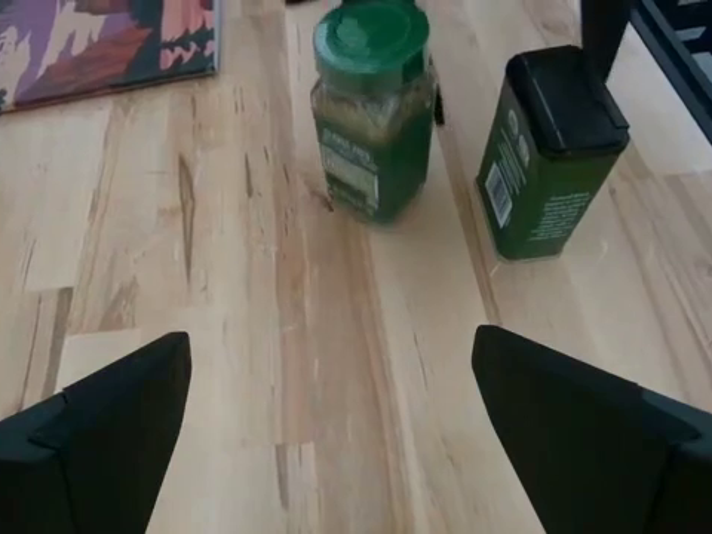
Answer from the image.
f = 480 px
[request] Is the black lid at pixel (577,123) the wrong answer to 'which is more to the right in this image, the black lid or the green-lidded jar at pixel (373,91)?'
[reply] No
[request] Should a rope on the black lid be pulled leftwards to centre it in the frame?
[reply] Yes
